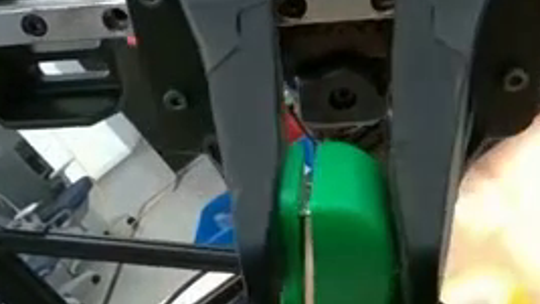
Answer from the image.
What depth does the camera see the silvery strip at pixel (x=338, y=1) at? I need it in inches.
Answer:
approximately 5.8 in
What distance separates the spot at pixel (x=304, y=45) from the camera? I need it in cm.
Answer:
approximately 16.2 cm
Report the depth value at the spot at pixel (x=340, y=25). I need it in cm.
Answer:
approximately 15.6 cm
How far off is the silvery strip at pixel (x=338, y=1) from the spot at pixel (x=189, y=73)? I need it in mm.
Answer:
approximately 37 mm
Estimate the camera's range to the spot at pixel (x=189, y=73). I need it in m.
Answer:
approximately 0.143 m
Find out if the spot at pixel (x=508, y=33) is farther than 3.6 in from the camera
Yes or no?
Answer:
yes
